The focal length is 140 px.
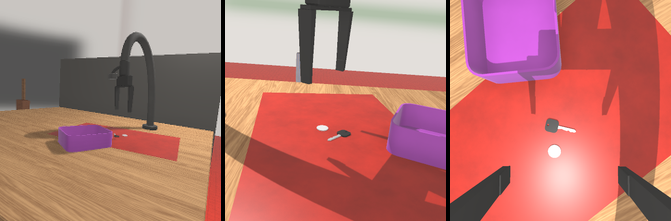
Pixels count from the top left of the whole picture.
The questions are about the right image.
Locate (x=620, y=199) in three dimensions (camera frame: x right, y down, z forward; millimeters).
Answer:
(109, 164, 251)

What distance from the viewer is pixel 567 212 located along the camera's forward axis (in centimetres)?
25.6

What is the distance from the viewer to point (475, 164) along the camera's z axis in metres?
0.266

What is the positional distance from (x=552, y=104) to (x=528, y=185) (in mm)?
162

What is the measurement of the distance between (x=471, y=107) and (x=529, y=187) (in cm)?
19.1

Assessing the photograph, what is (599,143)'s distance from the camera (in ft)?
0.831

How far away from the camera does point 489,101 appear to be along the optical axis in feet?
0.869

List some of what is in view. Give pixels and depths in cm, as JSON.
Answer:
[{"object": "key", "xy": [555, 126], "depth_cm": 25.5}, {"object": "bin", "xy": [511, 39], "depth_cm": 26.0}, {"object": "coin", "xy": [554, 151], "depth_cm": 25.6}]

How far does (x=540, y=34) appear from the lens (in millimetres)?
257

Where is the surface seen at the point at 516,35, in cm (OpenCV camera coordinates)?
(-8.3, -14.2, 26.0)

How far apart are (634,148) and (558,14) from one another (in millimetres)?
286

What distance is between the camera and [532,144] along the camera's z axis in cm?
26.0

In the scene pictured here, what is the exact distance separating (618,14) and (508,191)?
0.391 m

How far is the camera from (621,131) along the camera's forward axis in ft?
0.824

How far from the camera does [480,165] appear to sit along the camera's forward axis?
0.870ft
